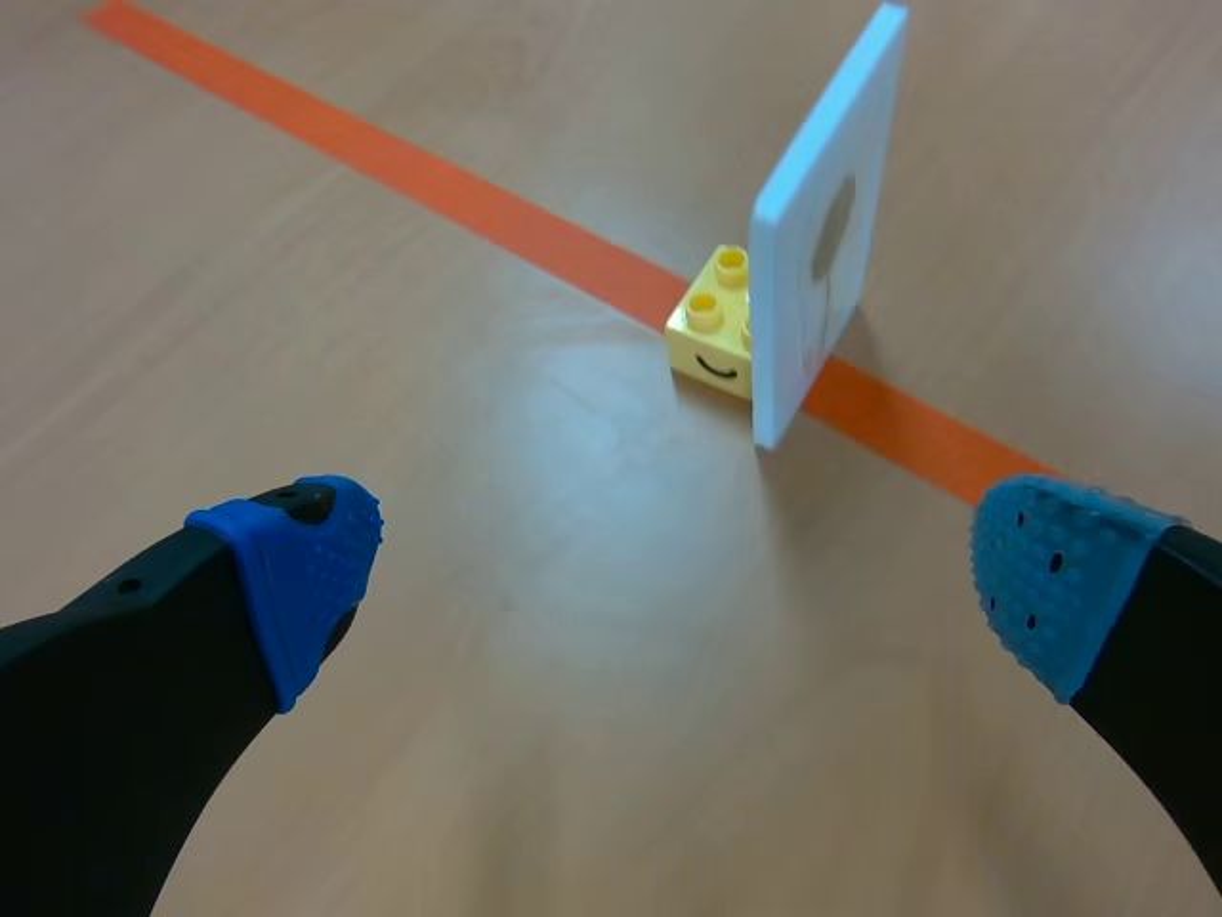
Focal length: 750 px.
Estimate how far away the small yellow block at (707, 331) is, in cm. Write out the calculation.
Real size ≈ 3.3 cm
Edge pixels: (705, 265), (709, 385)
Size in pixels = sqrt((709 - 705)^2 + (385 - 265)^2) = 120 px
Depth = focal length * real size / size in pixels = 750 * 3.3 / 120 = 20.6 cm
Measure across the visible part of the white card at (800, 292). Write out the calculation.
Real size ≈ 9.1 cm
Edge pixels: (773, 447), (840, 65)
Size in pixels = sqrt((840 - 773)^2 + (447 - 65)^2) = 388 px
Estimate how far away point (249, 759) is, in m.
0.184
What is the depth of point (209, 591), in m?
0.080
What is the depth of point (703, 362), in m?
0.204
